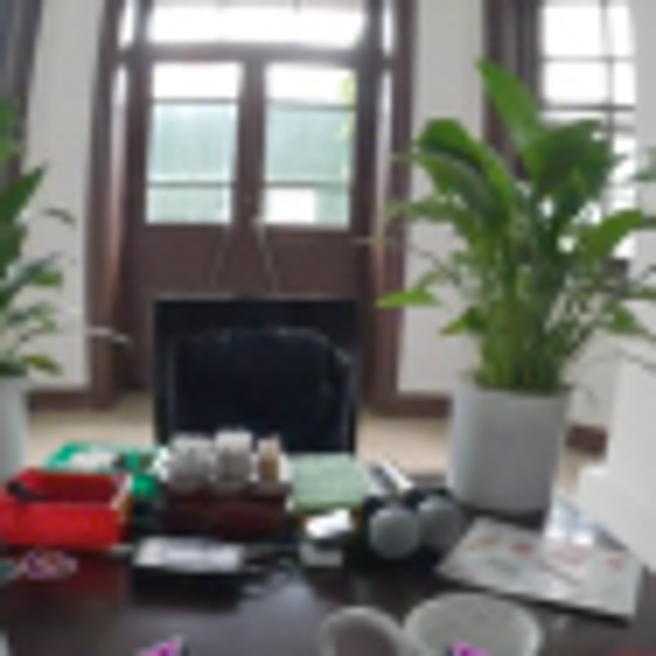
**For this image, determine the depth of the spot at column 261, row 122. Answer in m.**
3.691 m.

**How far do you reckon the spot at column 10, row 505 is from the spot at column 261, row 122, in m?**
3.475 m.

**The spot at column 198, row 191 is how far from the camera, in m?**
3.745 m.

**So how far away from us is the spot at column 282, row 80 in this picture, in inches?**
144.4 in.

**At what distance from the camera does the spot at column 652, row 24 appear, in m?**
1.275 m.

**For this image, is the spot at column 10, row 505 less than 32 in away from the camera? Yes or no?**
Yes.

